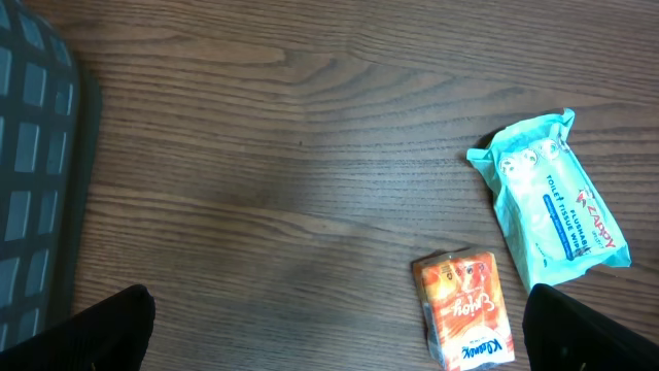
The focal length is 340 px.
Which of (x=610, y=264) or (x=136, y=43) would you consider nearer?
(x=610, y=264)

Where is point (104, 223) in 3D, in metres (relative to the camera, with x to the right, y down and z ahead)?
(-0.171, 0.027, 0.250)

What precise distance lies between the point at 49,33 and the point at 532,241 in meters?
0.33

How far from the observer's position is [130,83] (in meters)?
0.25

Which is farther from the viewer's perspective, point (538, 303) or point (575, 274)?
point (575, 274)

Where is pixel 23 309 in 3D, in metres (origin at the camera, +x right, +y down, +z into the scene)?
(-0.176, 0.070, 0.190)

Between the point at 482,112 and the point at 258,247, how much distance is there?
0.652 ft

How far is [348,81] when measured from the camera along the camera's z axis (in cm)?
25.5

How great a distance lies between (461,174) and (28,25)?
284 millimetres

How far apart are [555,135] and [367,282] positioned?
17.2 centimetres

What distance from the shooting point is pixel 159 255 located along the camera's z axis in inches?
9.84

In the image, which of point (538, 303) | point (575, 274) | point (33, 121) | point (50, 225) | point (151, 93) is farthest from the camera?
point (151, 93)

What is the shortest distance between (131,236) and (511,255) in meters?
0.29

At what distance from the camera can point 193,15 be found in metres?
0.26

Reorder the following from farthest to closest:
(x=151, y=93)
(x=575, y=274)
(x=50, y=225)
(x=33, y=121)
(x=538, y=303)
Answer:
(x=151, y=93), (x=575, y=274), (x=50, y=225), (x=33, y=121), (x=538, y=303)

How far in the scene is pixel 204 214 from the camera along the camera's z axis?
251 mm

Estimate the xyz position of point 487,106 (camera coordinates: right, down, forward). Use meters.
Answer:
(0.120, -0.062, 0.256)

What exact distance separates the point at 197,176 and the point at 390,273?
0.16 metres

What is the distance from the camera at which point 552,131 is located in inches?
9.32

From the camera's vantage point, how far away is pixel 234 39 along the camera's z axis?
0.835 ft

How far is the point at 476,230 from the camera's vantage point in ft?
0.83

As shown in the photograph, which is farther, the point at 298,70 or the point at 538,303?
the point at 298,70

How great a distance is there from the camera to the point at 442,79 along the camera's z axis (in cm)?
25.6
